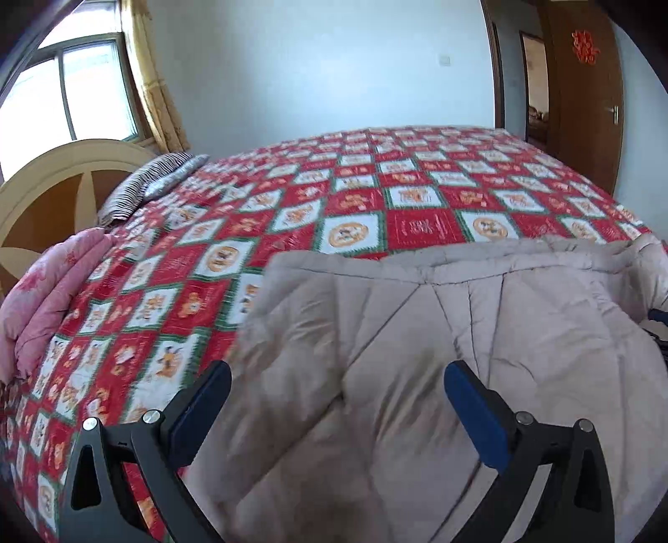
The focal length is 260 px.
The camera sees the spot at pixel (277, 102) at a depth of 155.3 cm.
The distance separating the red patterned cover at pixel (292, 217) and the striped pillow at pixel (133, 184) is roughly 95.3 cm.
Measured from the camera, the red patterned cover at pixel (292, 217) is 40.7 cm away.
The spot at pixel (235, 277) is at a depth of 31.1 cm.
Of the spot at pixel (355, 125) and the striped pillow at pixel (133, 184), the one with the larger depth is the spot at pixel (355, 125).
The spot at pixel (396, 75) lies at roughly 138.4 cm from the camera.
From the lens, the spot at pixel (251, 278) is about 30.4 cm away.
